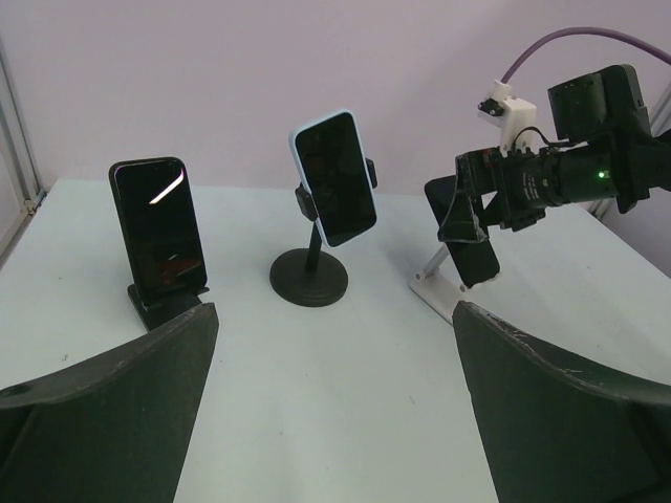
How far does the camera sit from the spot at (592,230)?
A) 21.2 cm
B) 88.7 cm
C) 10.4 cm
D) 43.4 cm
B) 88.7 cm

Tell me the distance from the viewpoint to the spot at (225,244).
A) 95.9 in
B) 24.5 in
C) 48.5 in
B) 24.5 in

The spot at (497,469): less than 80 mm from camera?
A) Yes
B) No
B) No

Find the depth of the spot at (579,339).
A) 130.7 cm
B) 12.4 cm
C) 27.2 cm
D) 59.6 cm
D) 59.6 cm

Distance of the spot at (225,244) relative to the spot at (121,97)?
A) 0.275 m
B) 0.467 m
A) 0.275 m

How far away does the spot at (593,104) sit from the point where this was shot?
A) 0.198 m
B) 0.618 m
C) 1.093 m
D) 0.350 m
D) 0.350 m

